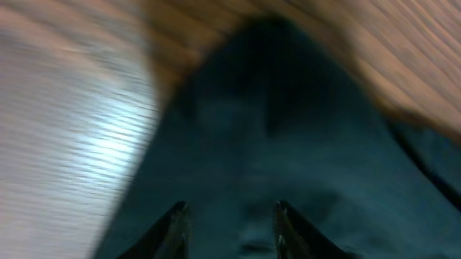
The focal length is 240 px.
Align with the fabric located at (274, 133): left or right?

right

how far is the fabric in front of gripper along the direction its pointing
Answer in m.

0.051m

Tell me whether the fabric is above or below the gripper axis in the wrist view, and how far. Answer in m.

0.010m up

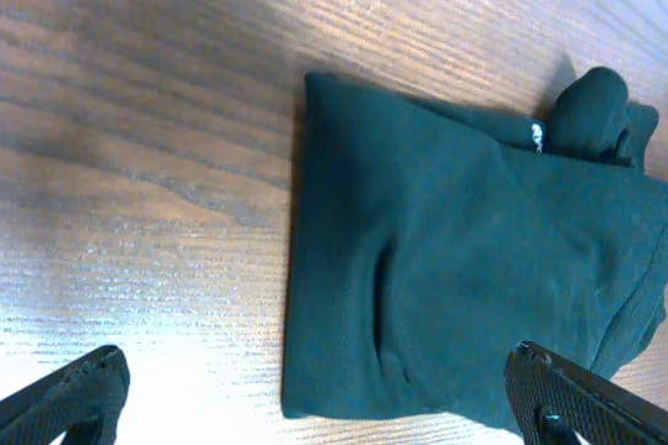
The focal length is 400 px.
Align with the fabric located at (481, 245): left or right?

right

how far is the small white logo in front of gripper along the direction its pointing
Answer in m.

0.190m

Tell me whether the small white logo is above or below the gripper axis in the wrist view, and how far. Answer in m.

0.013m up

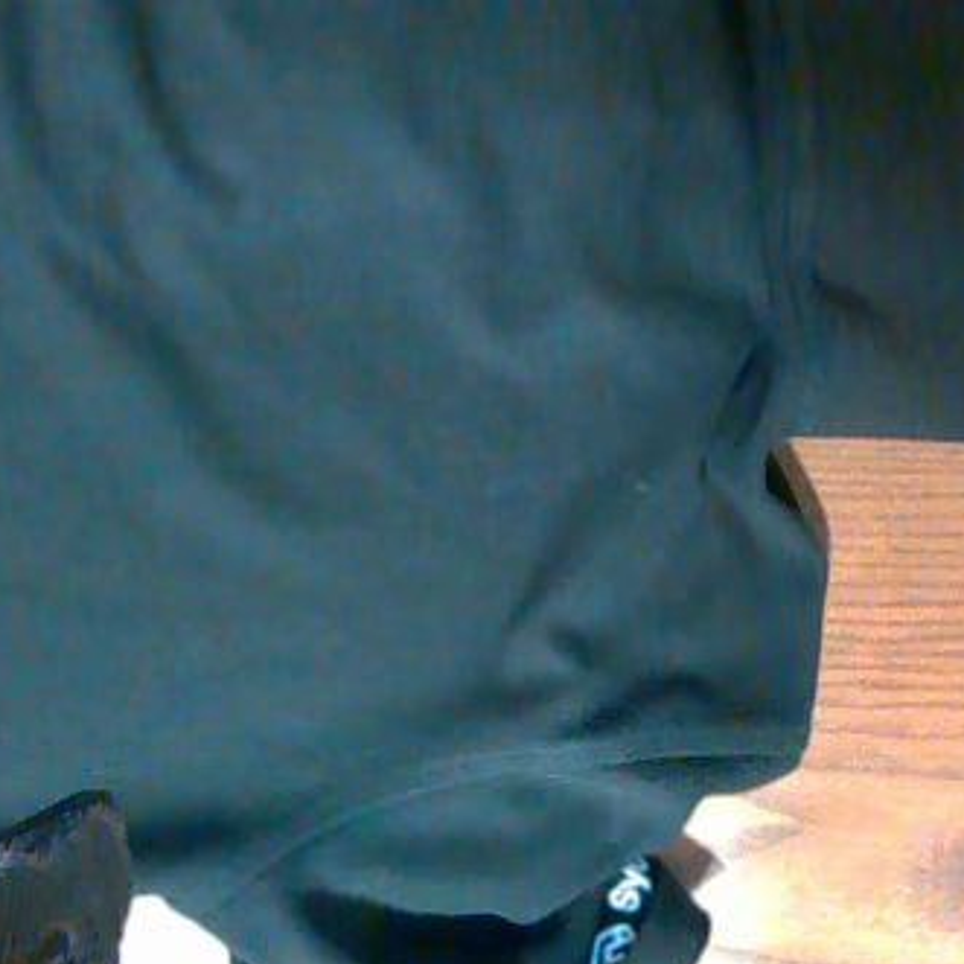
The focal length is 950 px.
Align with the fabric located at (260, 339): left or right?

left

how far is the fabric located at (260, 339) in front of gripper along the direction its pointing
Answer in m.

0.190m

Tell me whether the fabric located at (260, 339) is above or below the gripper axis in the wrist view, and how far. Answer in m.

0.007m up

